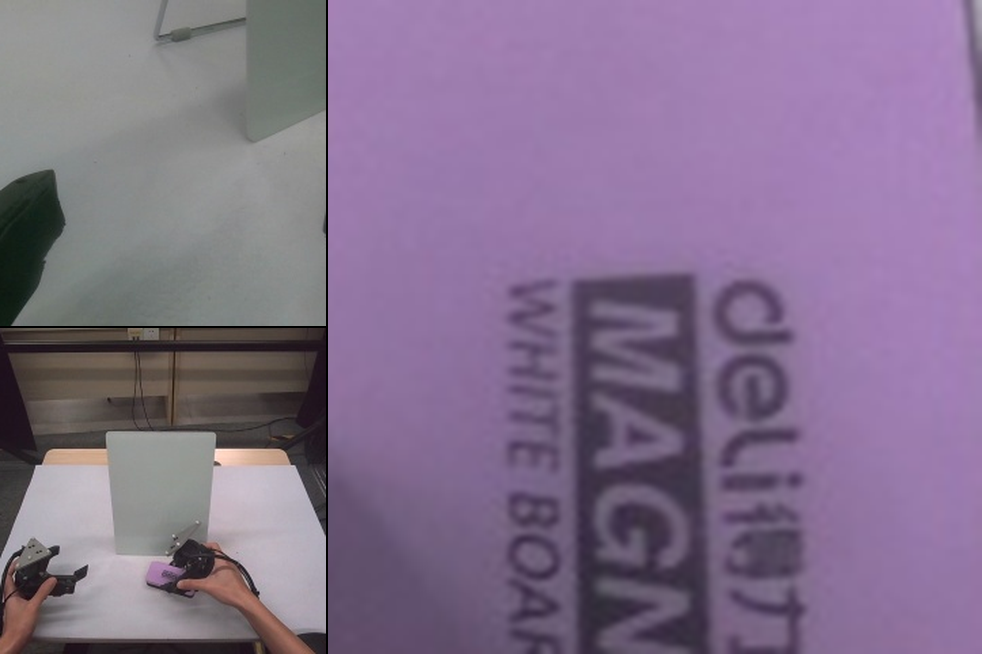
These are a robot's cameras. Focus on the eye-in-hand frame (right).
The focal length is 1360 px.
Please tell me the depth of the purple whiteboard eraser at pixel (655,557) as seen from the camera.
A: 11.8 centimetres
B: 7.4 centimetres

B

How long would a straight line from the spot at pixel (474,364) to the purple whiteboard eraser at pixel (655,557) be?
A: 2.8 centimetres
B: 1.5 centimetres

B

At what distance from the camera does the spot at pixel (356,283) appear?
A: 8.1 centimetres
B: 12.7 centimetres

A

